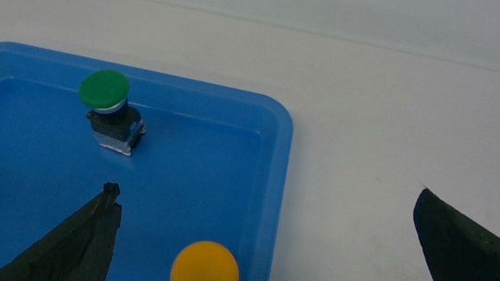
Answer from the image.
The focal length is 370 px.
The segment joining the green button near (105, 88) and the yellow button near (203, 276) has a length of 15.6 cm.
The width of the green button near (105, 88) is 3.7 cm.
